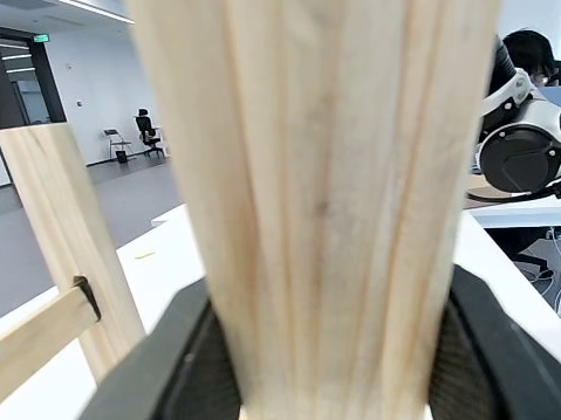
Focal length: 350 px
The direct distance between point column 239, row 336 and the leg @ column 317, row 225 works out to 1.1 inches.
The straight-line distance between point column 510, row 167 and point column 494, row 114 is 2.0 inches.
The 3D distance between point column 32, row 151 and point column 12, row 139 comes to 0.5 inches.
Between point column 556, row 179 and point column 12, row 139, the nearer to the camera turns out to be point column 12, row 139.
The estimated depth of point column 239, row 336 from the camera is 2.7 inches.
